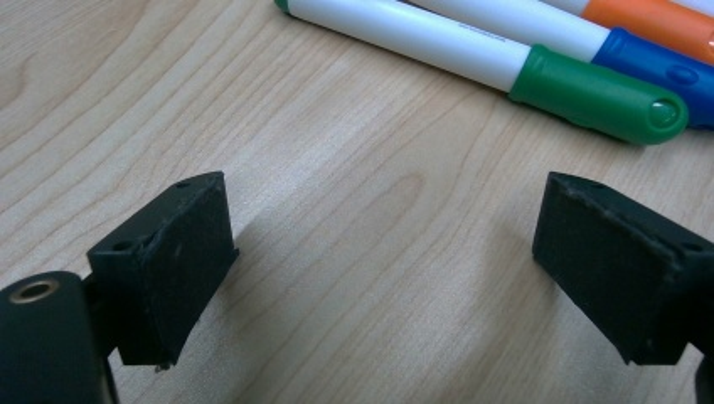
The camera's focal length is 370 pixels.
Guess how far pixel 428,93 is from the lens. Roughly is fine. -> 12 cm.
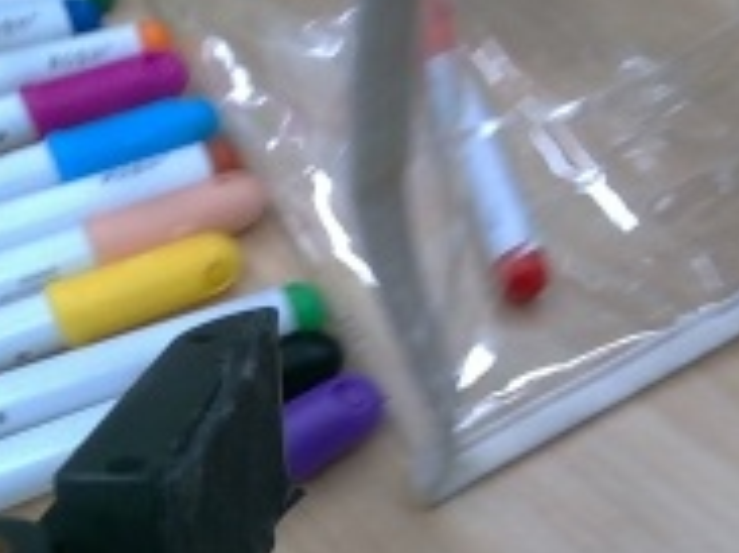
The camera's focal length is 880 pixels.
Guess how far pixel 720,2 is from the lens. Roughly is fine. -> 32 cm.
